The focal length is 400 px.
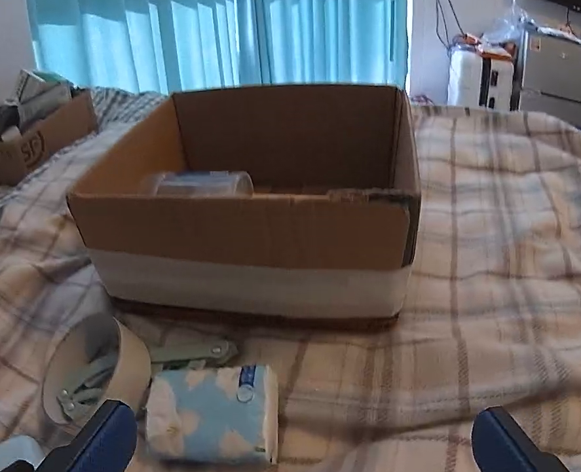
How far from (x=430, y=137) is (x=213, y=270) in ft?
1.164

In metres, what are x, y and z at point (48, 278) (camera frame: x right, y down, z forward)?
(-0.223, 0.032, 0.323)

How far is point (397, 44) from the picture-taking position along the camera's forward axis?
6.939ft

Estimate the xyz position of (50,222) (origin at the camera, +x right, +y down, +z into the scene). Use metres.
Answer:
(-0.247, -0.021, 0.366)

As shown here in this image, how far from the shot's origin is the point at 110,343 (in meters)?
0.267

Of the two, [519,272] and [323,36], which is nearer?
[519,272]

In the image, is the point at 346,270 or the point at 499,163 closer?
the point at 346,270

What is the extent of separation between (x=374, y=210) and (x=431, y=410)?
11.1cm

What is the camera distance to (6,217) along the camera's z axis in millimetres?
401

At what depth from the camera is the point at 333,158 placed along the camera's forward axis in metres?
0.386

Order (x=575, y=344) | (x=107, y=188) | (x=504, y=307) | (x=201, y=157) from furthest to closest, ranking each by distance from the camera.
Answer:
(x=201, y=157) → (x=107, y=188) → (x=504, y=307) → (x=575, y=344)

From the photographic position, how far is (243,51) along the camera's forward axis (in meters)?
2.230

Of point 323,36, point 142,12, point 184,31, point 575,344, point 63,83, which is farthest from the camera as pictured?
point 323,36

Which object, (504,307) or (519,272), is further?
(519,272)

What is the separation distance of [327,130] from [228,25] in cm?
195.3

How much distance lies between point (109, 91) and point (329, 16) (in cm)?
175.7

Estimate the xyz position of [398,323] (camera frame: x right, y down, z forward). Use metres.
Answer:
(0.074, 0.059, 0.265)

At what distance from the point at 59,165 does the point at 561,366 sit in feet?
1.907

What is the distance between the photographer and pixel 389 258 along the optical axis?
8.66 inches

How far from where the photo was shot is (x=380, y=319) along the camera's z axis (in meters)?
0.254

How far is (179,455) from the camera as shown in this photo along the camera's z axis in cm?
18.6

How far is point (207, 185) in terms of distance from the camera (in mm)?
308

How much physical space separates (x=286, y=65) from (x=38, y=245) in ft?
7.362
